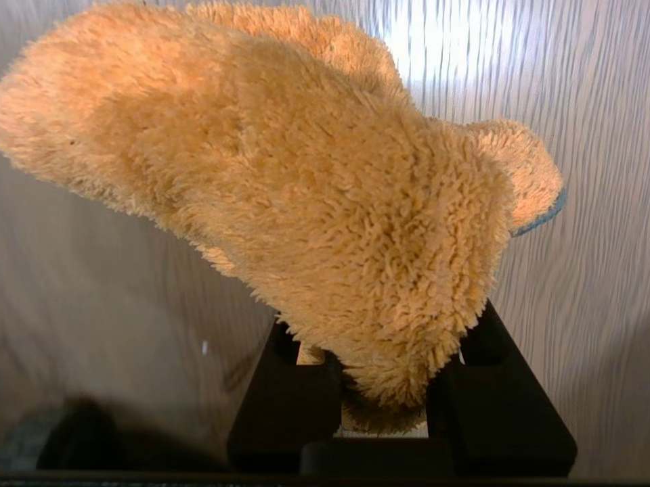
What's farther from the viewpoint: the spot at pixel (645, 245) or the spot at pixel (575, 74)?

The spot at pixel (645, 245).

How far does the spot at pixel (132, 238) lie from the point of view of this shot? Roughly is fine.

Approx. 0.43 m.

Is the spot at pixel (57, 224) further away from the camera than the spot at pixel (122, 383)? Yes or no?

No.

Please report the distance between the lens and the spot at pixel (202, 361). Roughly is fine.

Approx. 0.49 m.

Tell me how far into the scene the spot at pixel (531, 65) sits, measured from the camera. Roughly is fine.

Approx. 0.36 m.

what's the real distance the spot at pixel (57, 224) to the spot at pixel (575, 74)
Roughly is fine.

Approx. 0.50 m.

